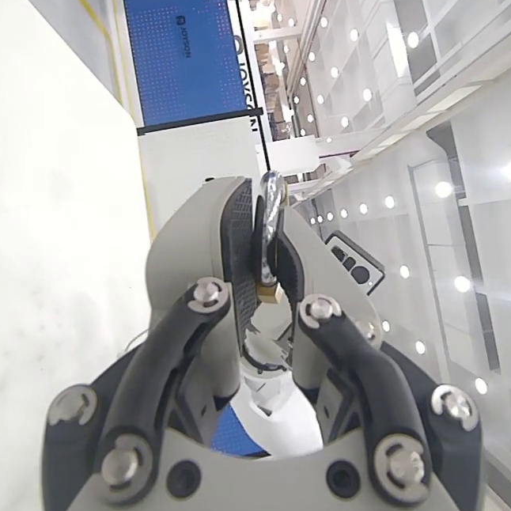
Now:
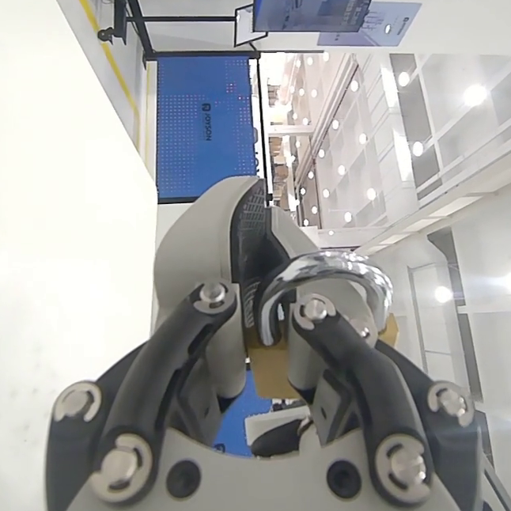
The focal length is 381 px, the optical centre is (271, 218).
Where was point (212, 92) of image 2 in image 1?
[185, 1]
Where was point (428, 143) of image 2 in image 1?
[424, 32]
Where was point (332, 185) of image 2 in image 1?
[326, 90]
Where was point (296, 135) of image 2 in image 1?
[283, 39]
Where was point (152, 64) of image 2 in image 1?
out of view
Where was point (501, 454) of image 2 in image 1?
[499, 328]
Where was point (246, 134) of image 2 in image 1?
[228, 46]
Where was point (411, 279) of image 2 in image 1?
[412, 178]
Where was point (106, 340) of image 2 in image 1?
[106, 274]
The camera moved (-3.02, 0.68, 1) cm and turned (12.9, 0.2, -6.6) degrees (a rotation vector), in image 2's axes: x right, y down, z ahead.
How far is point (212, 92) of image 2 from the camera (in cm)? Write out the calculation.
Match in image 1: (185, 1)
Lens distortion: small
With the camera's turn undone = (185, 1) rotated by (-12.9, -0.2, 6.6) degrees = (210, 96)
Disparity in y = 96 - 92 = 4 px, too small to triangulate
Depth ≈ 361.4 cm
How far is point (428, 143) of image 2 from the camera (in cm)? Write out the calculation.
Match in image 1: (424, 32)
Lens distortion: small
With the camera's turn undone = (424, 32) rotated by (-12.9, -0.2, 6.6) degrees = (426, 146)
Disparity in y = 146 - 143 = 3 px, too small to triangulate
Depth ≈ 728.9 cm
